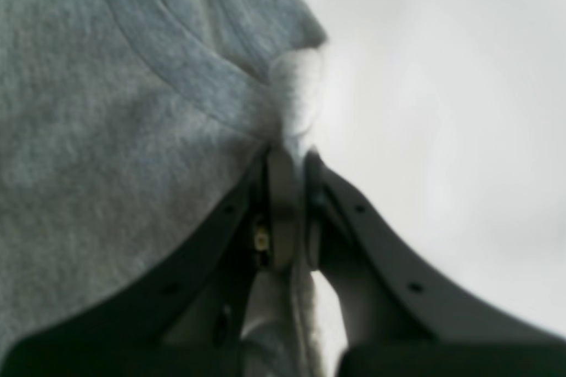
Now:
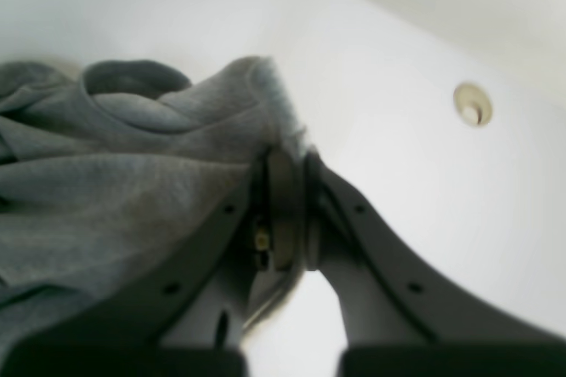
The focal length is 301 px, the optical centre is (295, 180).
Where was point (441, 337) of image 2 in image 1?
on the gripper
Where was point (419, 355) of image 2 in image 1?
on the gripper
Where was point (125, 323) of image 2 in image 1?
on the gripper
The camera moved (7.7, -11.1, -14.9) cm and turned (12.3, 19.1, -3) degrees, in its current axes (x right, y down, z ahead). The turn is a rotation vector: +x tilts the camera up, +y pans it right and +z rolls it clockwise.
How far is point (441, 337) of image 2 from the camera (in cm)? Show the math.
Same point in image 1: it moves with the camera, so can't triangulate
Depth by eye: about 4.8 cm
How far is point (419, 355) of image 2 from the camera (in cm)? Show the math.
Same point in image 1: it moves with the camera, so can't triangulate
Depth by eye: about 3.9 cm
